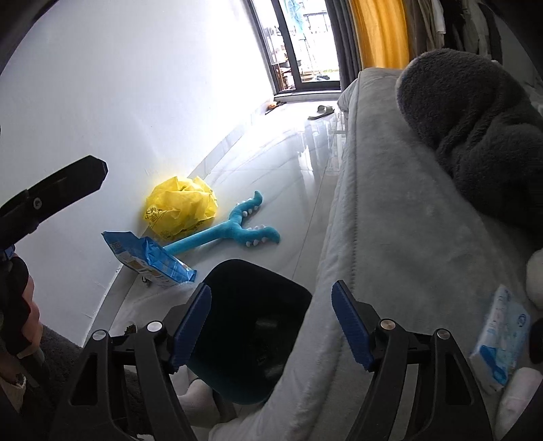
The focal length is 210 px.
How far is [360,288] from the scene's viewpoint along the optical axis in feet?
0.479

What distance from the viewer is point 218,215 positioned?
3.049ft

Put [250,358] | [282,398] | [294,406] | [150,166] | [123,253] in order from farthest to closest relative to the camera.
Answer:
[150,166]
[123,253]
[250,358]
[282,398]
[294,406]

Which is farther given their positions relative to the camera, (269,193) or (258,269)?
(269,193)

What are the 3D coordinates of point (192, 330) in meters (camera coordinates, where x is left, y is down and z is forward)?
(0.036, 0.046, 0.082)

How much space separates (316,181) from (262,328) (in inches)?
26.19

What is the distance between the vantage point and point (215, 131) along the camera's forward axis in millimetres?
1219

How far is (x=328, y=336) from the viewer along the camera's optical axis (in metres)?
0.133

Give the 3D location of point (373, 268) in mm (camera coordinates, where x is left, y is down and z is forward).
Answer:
(-82, 32, 151)

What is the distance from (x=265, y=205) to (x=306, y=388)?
0.813 m

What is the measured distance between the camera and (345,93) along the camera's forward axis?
2.993 ft

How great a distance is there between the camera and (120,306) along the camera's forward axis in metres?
0.726

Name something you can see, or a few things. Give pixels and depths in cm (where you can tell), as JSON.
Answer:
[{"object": "blue snack bag", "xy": [149, 260], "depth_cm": 53.6}, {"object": "blue plush toy", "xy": [231, 234], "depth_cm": 78.7}, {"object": "crumpled yellow plastic bag", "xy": [182, 207], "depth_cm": 82.4}, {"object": "bin", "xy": [251, 326], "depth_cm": 53.9}, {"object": "blue tissue pack", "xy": [502, 336]}]

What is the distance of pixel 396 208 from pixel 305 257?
514 millimetres

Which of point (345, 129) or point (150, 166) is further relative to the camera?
point (345, 129)

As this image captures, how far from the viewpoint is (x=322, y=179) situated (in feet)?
3.007

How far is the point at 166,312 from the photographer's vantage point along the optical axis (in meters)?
0.657

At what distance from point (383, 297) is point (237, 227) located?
2.281 ft
